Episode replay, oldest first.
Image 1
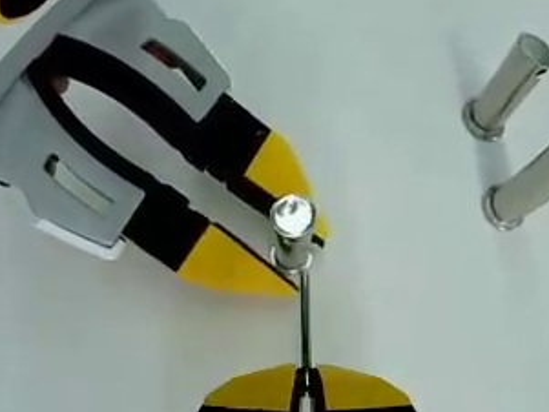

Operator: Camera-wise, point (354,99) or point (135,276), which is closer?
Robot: Point (135,276)
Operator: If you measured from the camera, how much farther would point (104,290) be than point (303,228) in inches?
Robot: Around 2.3 inches
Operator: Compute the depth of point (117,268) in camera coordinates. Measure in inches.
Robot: Around 6.7 inches
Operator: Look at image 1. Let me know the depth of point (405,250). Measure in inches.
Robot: Around 6.6 inches
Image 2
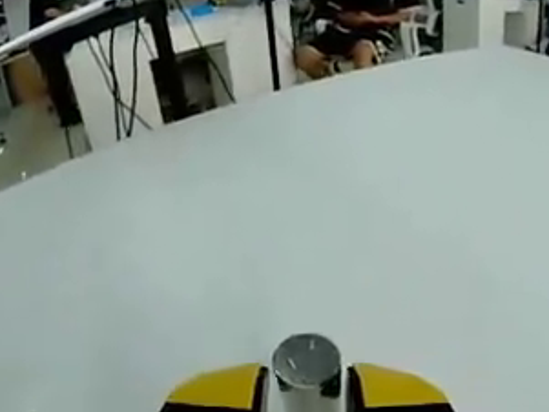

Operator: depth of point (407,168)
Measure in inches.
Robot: Around 12.0 inches
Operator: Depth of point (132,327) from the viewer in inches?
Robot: Around 7.8 inches
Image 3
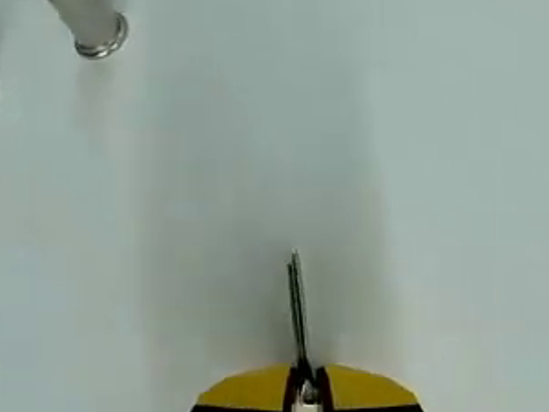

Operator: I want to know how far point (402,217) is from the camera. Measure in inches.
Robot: Around 5.3 inches
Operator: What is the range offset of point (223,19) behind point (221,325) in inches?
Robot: Around 0.9 inches
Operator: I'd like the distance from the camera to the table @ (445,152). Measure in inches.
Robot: Around 5.5 inches
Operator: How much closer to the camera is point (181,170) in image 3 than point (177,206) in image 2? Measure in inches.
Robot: 6.3 inches
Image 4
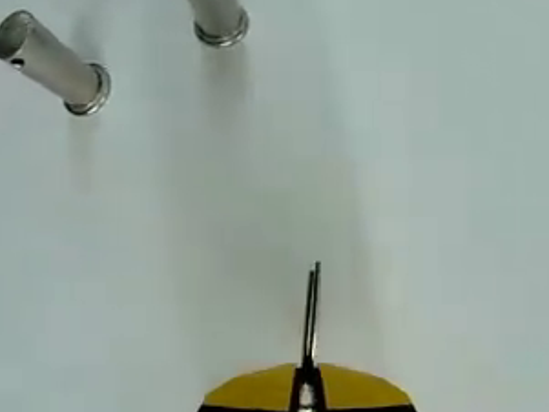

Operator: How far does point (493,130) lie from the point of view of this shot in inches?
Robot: Around 6.2 inches
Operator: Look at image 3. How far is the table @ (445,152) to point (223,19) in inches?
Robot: Around 4.2 inches
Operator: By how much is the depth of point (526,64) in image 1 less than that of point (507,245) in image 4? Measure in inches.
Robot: 0.8 inches
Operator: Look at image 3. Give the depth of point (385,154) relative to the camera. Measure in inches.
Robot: Around 5.5 inches
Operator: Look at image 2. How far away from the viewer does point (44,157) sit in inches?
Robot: Around 100.9 inches
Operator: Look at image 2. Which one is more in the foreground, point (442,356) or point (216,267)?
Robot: Point (442,356)
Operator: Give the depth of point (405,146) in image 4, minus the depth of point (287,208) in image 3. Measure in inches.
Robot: 0.9 inches
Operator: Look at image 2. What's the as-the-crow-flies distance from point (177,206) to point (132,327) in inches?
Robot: Around 4.8 inches
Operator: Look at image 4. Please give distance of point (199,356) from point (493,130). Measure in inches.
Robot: Around 6.6 inches
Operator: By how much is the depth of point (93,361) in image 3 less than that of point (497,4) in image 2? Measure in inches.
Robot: 96.6 inches
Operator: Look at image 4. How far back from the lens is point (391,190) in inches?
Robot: Around 6.2 inches
